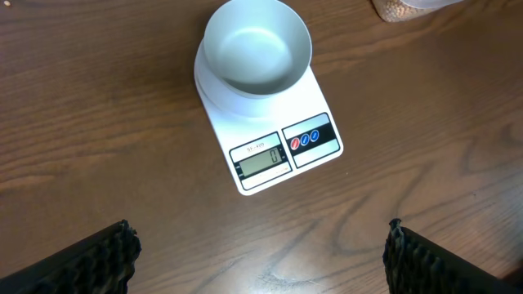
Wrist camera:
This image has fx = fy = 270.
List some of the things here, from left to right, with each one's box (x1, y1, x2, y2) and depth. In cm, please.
1. white digital kitchen scale: [194, 43, 343, 195], 33.9 cm
2. light gray bowl: [203, 0, 312, 98], 33.7 cm

